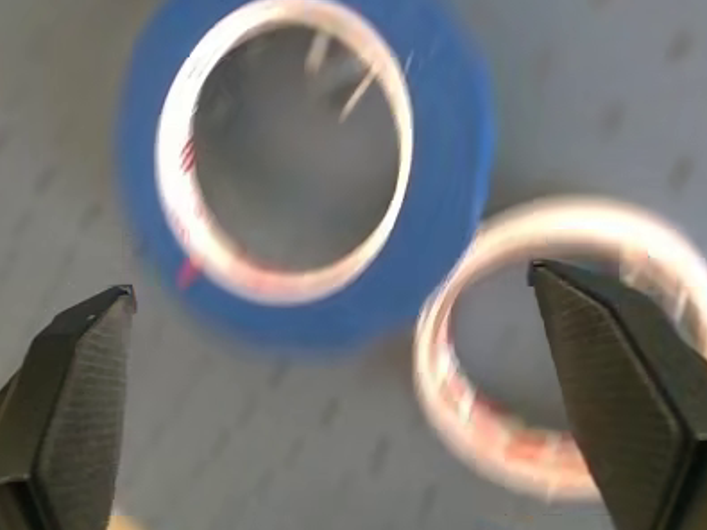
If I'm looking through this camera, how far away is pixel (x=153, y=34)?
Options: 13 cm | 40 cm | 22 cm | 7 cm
22 cm

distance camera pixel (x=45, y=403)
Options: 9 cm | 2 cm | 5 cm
9 cm

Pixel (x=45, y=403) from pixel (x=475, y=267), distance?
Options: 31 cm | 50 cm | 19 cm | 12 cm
19 cm

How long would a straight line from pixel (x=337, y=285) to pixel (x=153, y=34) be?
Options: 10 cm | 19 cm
10 cm

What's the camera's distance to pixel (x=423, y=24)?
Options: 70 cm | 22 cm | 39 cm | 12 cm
22 cm

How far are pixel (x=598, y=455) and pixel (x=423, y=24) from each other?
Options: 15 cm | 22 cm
15 cm

